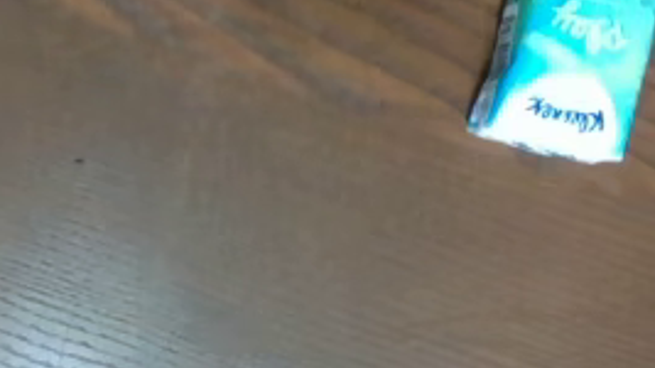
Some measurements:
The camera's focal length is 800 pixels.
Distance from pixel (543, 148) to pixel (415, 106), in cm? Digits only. 5.1
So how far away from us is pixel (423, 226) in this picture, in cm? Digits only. 33.4
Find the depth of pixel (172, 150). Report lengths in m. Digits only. 0.319
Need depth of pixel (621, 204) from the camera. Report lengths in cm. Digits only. 34.5
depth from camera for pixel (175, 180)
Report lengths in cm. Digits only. 32.0
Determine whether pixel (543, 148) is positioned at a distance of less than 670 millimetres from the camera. Yep.
